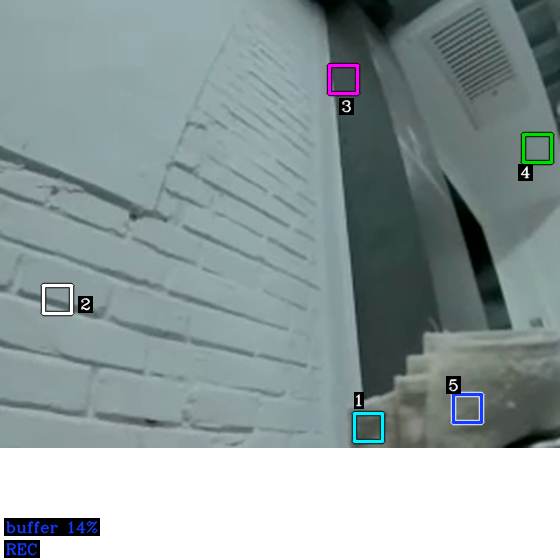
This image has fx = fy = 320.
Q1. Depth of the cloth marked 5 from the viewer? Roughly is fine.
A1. 4 inches

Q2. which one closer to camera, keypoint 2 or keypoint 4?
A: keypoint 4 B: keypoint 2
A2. B

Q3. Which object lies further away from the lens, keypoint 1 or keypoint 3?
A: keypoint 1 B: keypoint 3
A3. B

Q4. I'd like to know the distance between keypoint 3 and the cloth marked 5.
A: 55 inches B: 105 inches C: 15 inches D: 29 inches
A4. A

